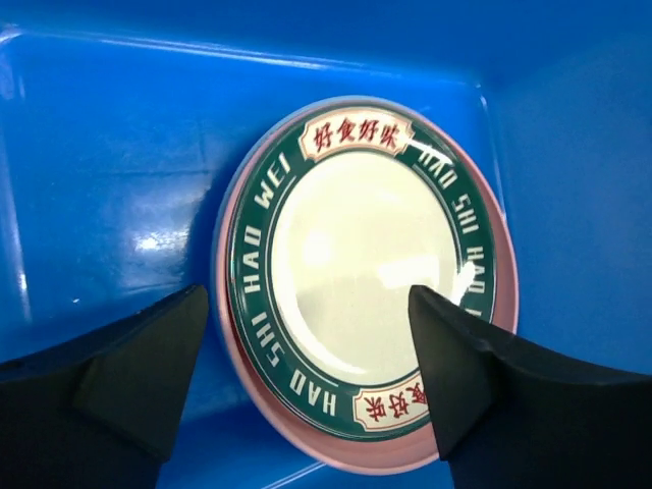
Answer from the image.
Looking at this photo, is pixel (533, 44) or the pink plate at (351, 455) farther from where the picture was taken? Answer in a sentence.
Pixel (533, 44) is deeper.
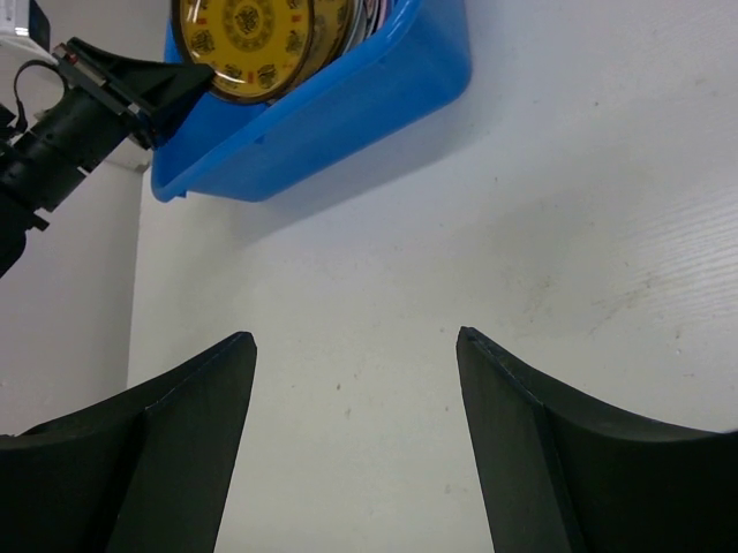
Looking at this photo, is pixel (288, 38) or pixel (129, 454) farther from where the picture was taken? Answer in a sentence.
Pixel (288, 38) is deeper.
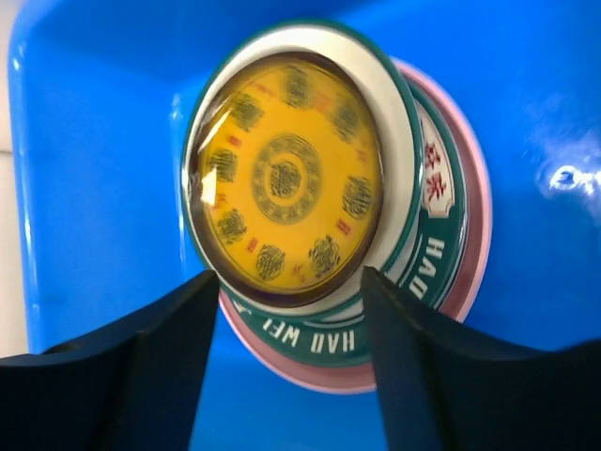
Looking at this photo, is pixel (280, 75) or the green-rimmed plate at (434, 268) farther from where the picture was taken? Answer in a sentence.
Pixel (280, 75) is deeper.
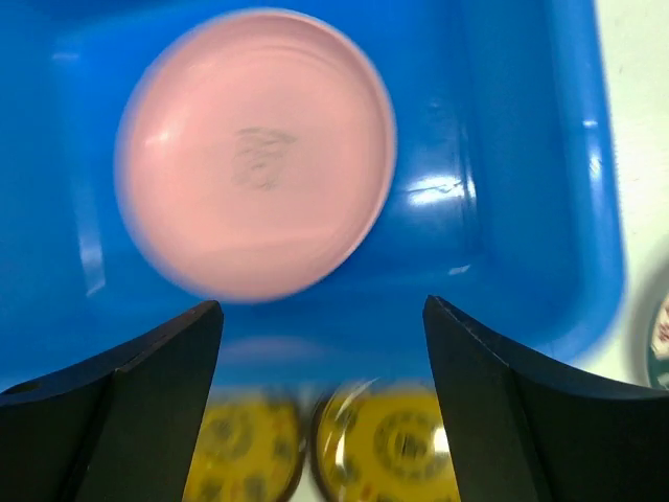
Looking at this photo, is pixel (276, 255) or pixel (559, 280) farther from where the picture was taken? Answer in a sentence.
Pixel (276, 255) is deeper.
